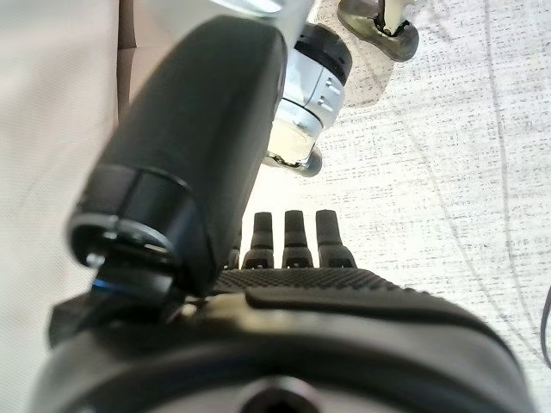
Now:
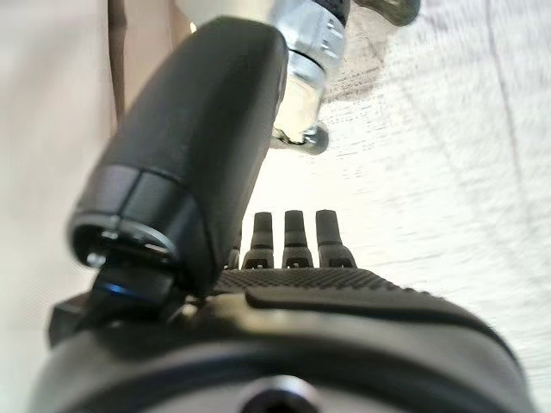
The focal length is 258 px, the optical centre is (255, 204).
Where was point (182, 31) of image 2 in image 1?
hidden
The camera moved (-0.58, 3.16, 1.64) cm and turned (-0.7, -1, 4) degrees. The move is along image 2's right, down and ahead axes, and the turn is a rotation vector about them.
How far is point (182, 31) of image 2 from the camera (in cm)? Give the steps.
Match in image 1: hidden, so can't triangulate
Depth by eye ~ 49.9 cm
